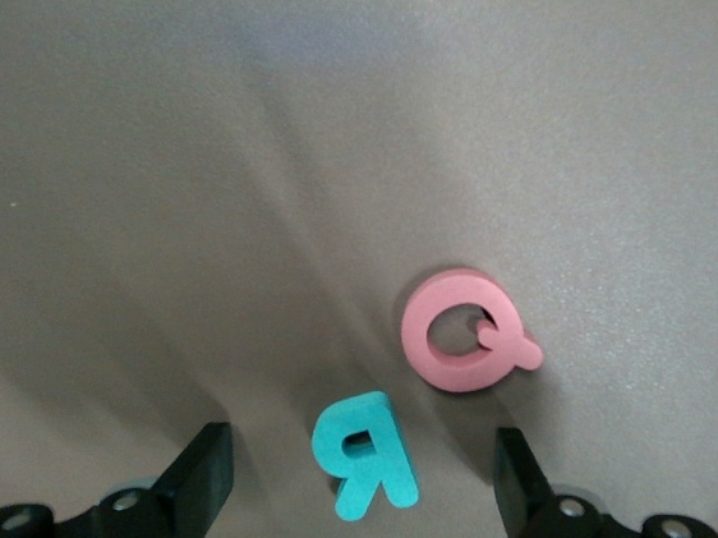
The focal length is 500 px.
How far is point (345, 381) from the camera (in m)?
0.14
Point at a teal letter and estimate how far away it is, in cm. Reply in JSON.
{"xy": [358, 445], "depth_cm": 14.5}
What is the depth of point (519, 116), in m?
0.13
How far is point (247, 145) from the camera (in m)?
0.13
